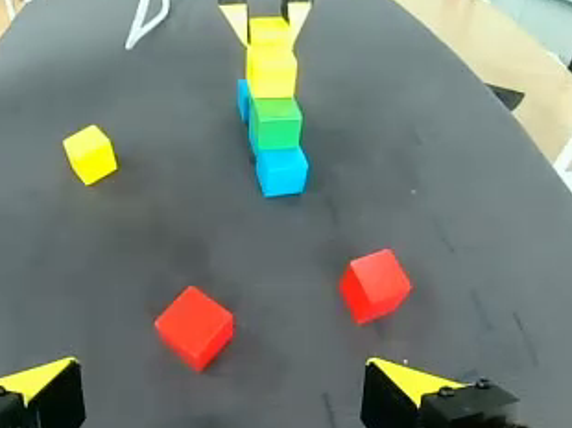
The real-world width of the blue cube at 281,166 is close to 3.6 cm.
Of the red cube at 194,325 and the green cube at 275,117, the camera is farther from the green cube.
The distance from the blue cube at 281,166 to the green cube at 275,117 is 3.6 cm.
